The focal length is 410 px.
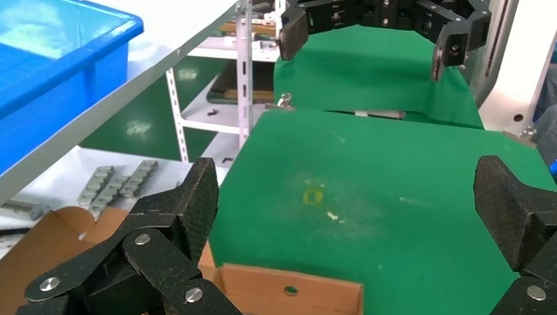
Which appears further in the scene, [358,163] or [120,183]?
[120,183]

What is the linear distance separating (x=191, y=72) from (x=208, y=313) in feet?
9.54

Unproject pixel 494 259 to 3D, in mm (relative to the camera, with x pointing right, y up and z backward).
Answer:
(322, -153, -580)

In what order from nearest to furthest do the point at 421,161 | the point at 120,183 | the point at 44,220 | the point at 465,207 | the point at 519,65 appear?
the point at 44,220
the point at 465,207
the point at 421,161
the point at 120,183
the point at 519,65

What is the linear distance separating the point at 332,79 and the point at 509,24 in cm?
88.3

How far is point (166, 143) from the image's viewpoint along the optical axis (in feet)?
7.20

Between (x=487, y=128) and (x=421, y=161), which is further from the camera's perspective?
(x=487, y=128)

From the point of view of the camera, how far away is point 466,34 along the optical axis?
0.799ft

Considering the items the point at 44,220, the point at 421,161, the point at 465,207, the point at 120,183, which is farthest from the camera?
the point at 120,183

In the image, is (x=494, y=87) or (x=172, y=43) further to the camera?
(x=494, y=87)

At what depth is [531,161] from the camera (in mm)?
769

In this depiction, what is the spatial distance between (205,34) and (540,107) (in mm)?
1982

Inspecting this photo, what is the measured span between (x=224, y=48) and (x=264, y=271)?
1.20m

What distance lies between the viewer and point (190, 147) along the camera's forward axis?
2097 mm

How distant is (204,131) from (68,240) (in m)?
1.71

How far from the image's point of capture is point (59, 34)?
43.2 centimetres

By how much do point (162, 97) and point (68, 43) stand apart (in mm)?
2192

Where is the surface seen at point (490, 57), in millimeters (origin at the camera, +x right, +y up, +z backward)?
(969, 460, -1753)

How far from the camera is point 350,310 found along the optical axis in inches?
19.99

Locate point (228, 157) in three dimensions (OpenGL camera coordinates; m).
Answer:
(-0.236, 0.000, -1.989)

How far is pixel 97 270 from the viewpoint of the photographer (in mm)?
106

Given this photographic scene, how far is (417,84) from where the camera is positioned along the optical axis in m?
1.32

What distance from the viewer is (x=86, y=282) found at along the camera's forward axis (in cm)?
10.2
